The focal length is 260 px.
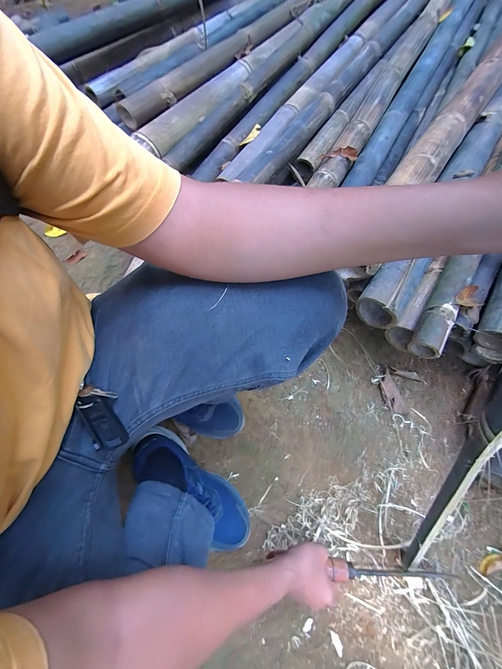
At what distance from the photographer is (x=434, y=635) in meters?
0.490

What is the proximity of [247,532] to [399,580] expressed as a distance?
31.3cm

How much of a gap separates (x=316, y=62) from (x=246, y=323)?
4.127 feet

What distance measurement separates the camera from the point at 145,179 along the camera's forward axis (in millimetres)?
224

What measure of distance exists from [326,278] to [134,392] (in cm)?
25.7

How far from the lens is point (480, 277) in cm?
57.1

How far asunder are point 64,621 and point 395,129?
115.5cm

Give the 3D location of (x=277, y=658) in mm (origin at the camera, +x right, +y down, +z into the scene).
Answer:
(48, 587, 471)

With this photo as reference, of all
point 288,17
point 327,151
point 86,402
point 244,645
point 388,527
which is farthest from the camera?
point 288,17

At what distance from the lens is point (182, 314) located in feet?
0.942

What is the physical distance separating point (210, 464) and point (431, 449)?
0.506m

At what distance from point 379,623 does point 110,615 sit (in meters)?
0.553

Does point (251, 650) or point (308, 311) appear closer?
point (308, 311)

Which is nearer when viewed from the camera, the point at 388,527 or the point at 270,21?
the point at 388,527

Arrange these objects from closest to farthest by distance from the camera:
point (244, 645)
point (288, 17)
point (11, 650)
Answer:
point (11, 650) → point (244, 645) → point (288, 17)

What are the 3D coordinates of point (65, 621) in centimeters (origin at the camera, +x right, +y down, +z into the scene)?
(-13.8, 21.3, 19.3)

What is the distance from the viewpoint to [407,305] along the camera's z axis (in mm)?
551

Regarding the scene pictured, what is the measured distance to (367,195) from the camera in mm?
194

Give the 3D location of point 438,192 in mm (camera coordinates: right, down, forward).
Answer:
(122, -92, 169)

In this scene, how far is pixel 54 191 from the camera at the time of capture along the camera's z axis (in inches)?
8.20

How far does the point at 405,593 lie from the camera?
19.84 inches

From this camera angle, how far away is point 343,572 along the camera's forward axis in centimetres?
43.2

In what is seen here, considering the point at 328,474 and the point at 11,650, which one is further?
the point at 328,474
